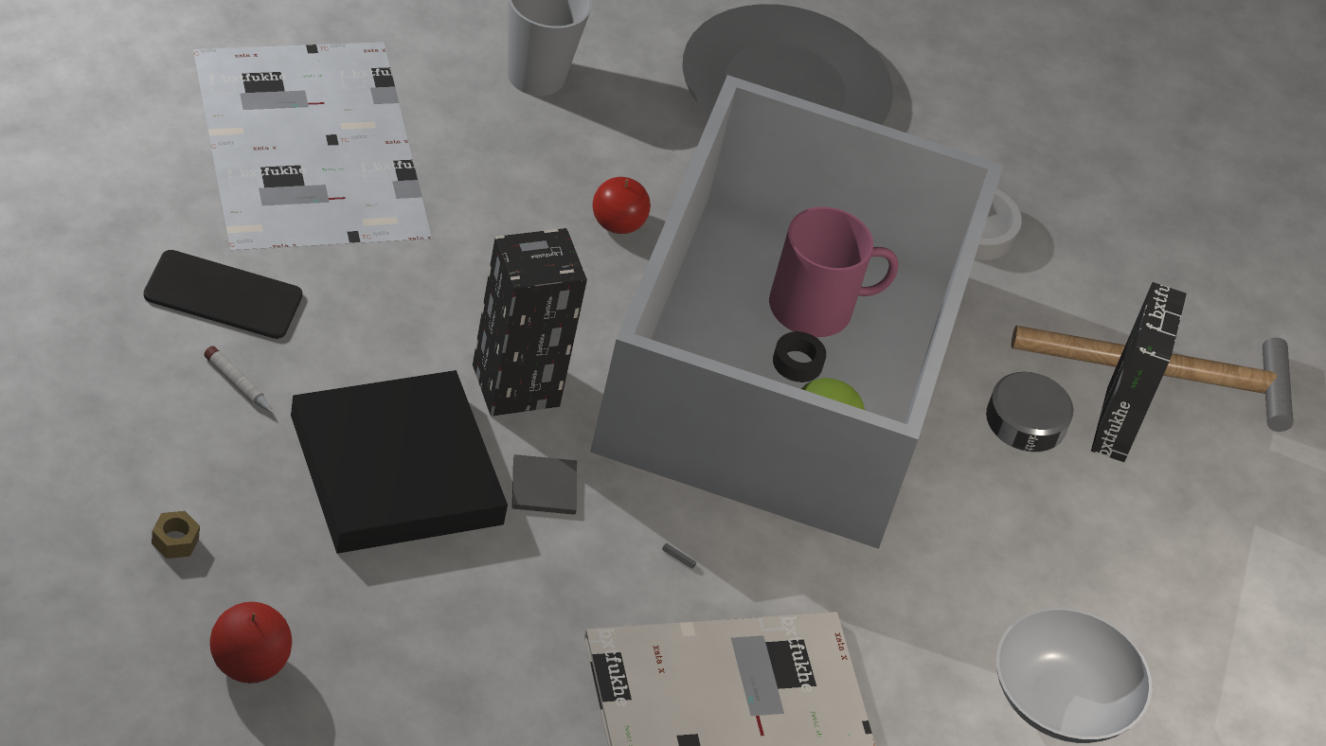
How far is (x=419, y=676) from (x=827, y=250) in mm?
683

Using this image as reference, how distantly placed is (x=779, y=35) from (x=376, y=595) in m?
0.931

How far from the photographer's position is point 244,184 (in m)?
3.074

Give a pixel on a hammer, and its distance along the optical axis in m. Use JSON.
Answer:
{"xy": [1182, 367], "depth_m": 3.094}

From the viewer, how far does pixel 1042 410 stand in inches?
118.21

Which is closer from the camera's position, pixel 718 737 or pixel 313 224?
pixel 718 737

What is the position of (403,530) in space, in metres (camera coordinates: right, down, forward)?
(-0.246, 0.149, 2.788)

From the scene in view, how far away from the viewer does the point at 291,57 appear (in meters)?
3.209

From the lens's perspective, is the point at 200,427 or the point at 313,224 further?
the point at 313,224

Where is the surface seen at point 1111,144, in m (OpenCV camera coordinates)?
(0.508, -0.259, 3.336)

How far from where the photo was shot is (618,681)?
2.723 meters

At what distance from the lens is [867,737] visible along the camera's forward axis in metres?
2.727

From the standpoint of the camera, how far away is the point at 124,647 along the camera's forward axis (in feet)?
8.772

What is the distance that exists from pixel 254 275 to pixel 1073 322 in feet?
2.845

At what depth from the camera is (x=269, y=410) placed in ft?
9.420

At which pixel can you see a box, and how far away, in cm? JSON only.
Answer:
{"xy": [398, 461], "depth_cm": 282.4}

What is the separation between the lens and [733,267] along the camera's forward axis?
3108 millimetres

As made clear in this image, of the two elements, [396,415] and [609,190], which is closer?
[396,415]

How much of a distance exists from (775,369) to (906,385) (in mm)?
138
